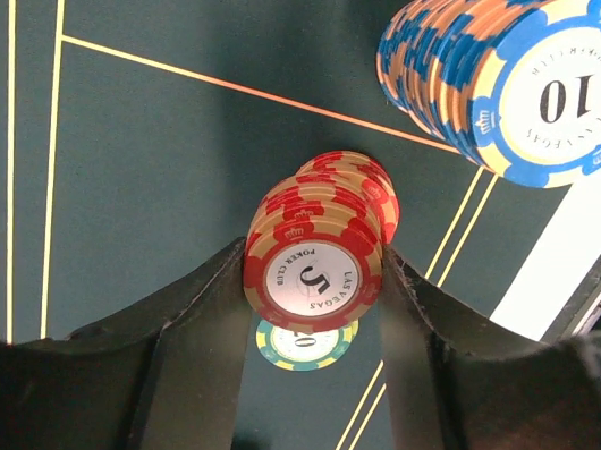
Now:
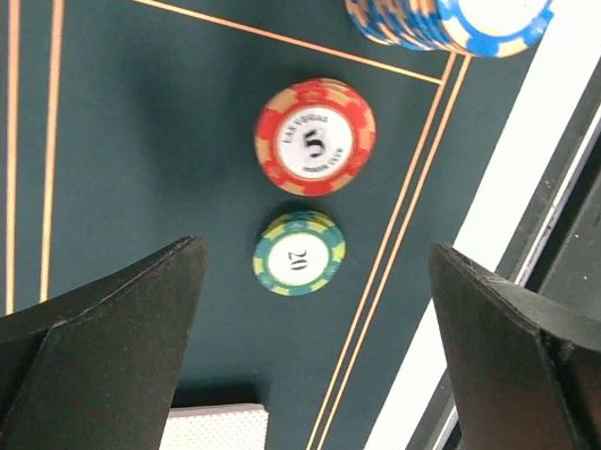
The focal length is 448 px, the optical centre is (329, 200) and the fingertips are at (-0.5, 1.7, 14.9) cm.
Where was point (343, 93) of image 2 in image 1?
[349, 202]
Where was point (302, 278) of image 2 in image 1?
[308, 355]
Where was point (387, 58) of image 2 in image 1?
[420, 131]
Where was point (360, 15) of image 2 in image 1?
[390, 86]
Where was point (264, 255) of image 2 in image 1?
[268, 330]
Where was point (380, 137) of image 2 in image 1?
[406, 214]
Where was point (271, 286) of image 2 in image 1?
[274, 360]
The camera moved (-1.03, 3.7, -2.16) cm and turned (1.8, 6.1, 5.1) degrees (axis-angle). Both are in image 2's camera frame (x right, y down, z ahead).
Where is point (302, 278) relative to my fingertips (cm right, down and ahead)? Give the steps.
In image 1: (308, 355)
Lens distortion: small
Corrected for the turn = (308, 355) rotated by (-1.8, -6.1, -5.1) degrees = (274, 376)
Parallax in y = 376 - 278 = 98 px
Pixels from centre = 376 - 200 = 176 px
Depth = (focal length * move down - pixels from centre * move ahead) / parallax = (448 * 3.7 - 176 * (-2.16)) / 98 = (1657.6 - (-380.16)) / 98 = 2037.76 / 98 = 20.8 cm
Right of the camera = (x - centre x) * depth / focal length = (302 - 329) * 20.8 / 448 = -1.3 cm
Down from the camera = (y - centre y) * depth / focal length = (278 - 200) * 20.8 / 448 = 3.6 cm
From the fingertips = (right, down, depth) - fingertips = (-1.3, 3.6, 20.8) - (-0.5, 1.7, 14.9) = (-0.8, 1.9, 5.9) cm
Would closing now pinch that exact spot? no
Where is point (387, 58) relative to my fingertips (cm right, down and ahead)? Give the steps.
In image 1: (420, 131)
Lens distortion: small
Corrected for the turn = (420, 131) rotated by (-1.8, -6.1, -5.1) degrees = (365, 141)
Parallax in y = 141 - 58 = 83 px
Pixels from centre = 141 - 200 = -59 px
Depth = (focal length * move down - pixels from centre * move ahead) / parallax = (448 * 3.7 - (-59) * (-2.16)) / 83 = (1657.6 - 127.44) / 83 = 1530.16 / 83 = 18.4 cm
Right of the camera = (x - centre x) * depth / focal length = (387 - 329) * 18.4 / 448 = 2.4 cm
Down from the camera = (y - centre y) * depth / focal length = (58 - 200) * 18.4 / 448 = -5.8 cm
From the fingertips = (right, down, depth) - fingertips = (2.4, -5.8, 18.4) - (-0.5, 1.7, 14.9) = (2.9, -7.5, 3.5) cm
Would closing now pinch that exact spot? no
